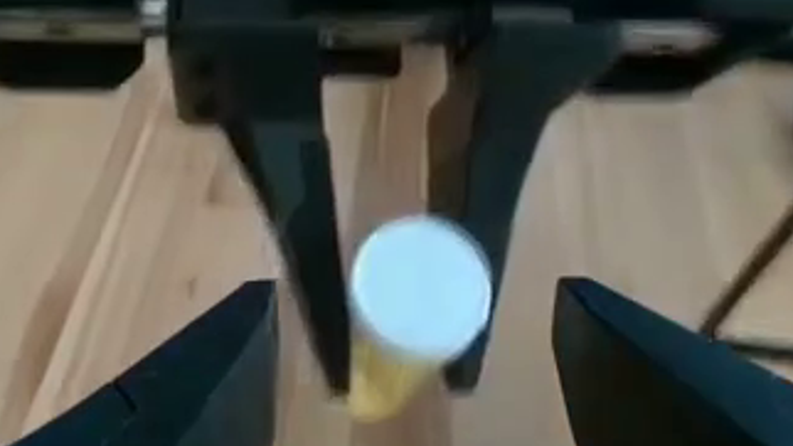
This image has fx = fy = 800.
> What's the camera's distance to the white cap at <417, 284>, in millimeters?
149
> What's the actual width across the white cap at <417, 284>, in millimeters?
26
